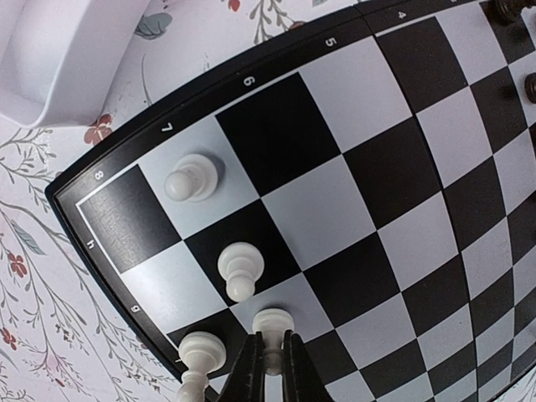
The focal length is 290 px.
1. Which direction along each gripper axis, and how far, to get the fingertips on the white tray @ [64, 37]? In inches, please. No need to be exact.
It's 4 inches left, 5 inches up and 2 inches forward.
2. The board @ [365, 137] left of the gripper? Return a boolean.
False
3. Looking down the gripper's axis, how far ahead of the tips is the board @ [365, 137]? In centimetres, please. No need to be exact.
3 centimetres.
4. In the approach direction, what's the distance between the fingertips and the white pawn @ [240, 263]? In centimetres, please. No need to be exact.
1 centimetre.
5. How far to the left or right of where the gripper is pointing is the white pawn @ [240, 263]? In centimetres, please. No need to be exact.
Left: 1 centimetre.
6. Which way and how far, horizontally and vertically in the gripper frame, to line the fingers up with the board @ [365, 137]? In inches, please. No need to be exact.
In the gripper's frame, pointing the fingers straight at the board @ [365, 137] calls for a shift of 1 inch right and 3 inches up.
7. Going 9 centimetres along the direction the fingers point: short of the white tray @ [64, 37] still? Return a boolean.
False
